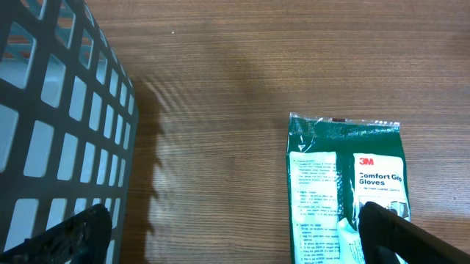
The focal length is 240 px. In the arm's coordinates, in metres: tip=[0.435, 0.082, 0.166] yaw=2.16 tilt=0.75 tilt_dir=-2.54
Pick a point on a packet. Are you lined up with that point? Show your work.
Packet: pixel (345, 155)
Spot straight below the gripper: (237, 208)
Gap right in the image: about 0.123 m
Gap up in the image: about 0.058 m
Image right, in the arm's axes = (cos(yaw), sin(yaw)) = (cos(2.16), sin(2.16)) = (-0.556, 0.831)
Image up, in the arm's axes = (-sin(yaw), cos(yaw)) = (-0.831, -0.556)
Move = gap right * image right + gap up * image up = 0.123 * (-0.556, 0.831) + 0.058 * (-0.831, -0.556) = (-0.117, 0.070) m
Goal = tip + move = (0.435, 0.082) + (-0.117, 0.070) = (0.318, 0.152) m
Length of the move = sqrt((-0.117)^2 + 0.070^2) = 0.136 m
Lined up (within 0.02 m)? 0.136 >= 0.02, so no
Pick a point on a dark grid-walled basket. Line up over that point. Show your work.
Dark grid-walled basket: pixel (69, 113)
Spot straight below the gripper: (237, 208)
Gap right in the image: about -0.101 m
Gap up in the image: about 0.056 m
Image right, in the arm's axes = (cos(yaw), sin(yaw)) = (cos(2.16), sin(2.16)) = (-0.556, 0.831)
Image up, in the arm's axes = (-sin(yaw), cos(yaw)) = (-0.831, -0.556)
Move = gap right * image right + gap up * image up = -0.101 * (-0.556, 0.831) + 0.056 * (-0.831, -0.556) = (0.010, -0.115) m
Goal = tip + move = (0.435, 0.082) + (0.010, -0.115) = (0.445, -0.033) m
Length of the move = sqrt(0.010^2 + (-0.115)^2) = 0.115 m
Already lined up (within 0.02 m)? 0.115 >= 0.02, so no
